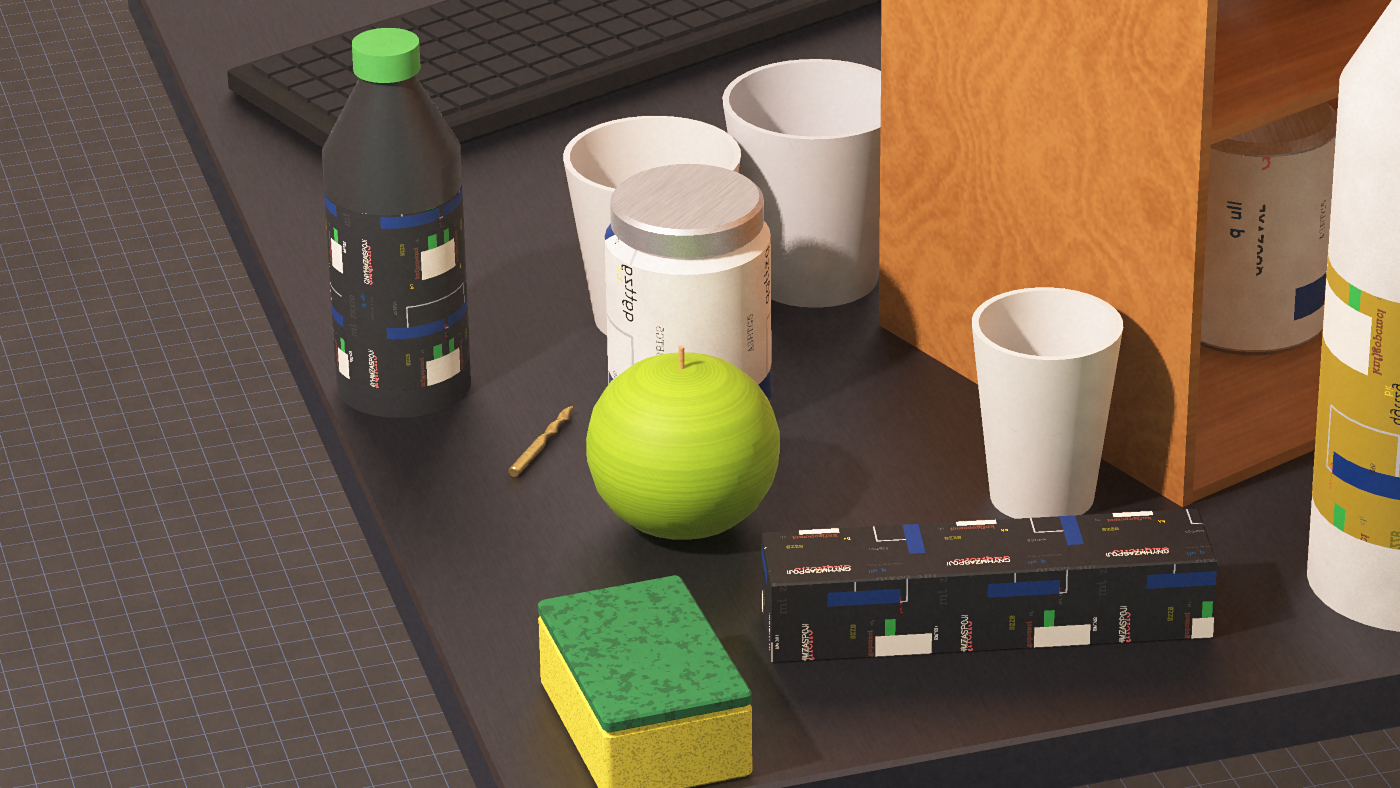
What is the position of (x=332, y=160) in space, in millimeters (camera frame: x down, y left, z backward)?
(-105, 165, -1930)

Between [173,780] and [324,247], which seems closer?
[324,247]

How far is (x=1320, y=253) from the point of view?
6.532 feet

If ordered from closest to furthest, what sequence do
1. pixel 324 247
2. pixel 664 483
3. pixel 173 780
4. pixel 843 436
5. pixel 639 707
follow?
pixel 639 707 < pixel 664 483 < pixel 843 436 < pixel 324 247 < pixel 173 780

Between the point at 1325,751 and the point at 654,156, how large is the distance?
3.521 feet

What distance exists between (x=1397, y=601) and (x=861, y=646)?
8.88 inches

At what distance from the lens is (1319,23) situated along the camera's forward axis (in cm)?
190.7

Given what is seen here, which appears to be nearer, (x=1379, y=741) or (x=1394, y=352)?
(x=1394, y=352)

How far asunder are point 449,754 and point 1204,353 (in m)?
1.080

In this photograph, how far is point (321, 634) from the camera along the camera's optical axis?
3.108m

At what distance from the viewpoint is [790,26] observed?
2334 mm

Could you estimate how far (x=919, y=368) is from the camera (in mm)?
2012

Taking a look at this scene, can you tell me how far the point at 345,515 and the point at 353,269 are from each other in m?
1.318

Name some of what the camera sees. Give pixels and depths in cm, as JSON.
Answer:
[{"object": "jar", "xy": [689, 269], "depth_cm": 190.9}, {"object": "cup", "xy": [1045, 396], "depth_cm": 185.0}]

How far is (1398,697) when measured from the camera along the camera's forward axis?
1792mm

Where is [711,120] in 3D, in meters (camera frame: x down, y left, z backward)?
(-0.142, -0.006, -2.244)

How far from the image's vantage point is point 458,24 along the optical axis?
2.314m

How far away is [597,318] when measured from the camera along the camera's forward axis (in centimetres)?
204.6
